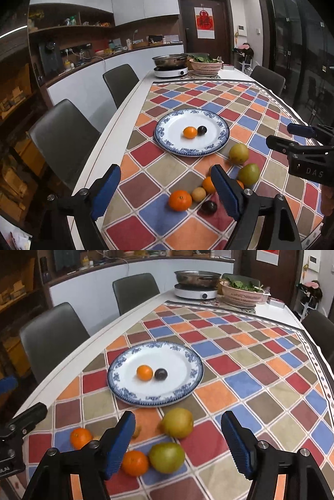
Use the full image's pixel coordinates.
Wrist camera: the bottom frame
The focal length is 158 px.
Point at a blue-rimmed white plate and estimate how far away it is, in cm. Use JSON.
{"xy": [191, 358], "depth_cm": 38.1}
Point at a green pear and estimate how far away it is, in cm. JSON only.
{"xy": [167, 457], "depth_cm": 17.9}
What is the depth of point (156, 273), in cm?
155.9
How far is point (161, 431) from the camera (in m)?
0.25
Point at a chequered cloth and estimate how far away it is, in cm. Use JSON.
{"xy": [265, 373], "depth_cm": 35.5}
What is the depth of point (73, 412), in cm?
26.9
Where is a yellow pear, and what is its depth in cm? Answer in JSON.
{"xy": [177, 422], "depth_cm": 21.9}
